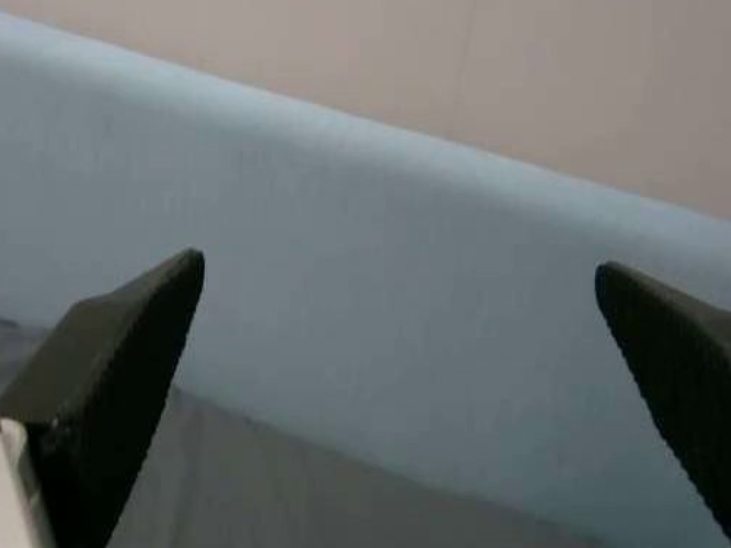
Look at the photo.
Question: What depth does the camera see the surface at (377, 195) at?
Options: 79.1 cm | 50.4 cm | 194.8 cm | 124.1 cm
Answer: 50.4 cm

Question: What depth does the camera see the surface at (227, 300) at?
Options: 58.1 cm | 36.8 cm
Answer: 58.1 cm

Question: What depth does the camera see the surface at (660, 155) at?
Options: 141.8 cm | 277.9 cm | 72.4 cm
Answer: 72.4 cm

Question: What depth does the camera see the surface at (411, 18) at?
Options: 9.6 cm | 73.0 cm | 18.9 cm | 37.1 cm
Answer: 73.0 cm

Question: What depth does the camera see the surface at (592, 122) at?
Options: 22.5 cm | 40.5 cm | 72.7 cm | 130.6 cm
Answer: 72.7 cm

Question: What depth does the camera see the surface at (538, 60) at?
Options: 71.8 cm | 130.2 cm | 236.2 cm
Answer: 71.8 cm

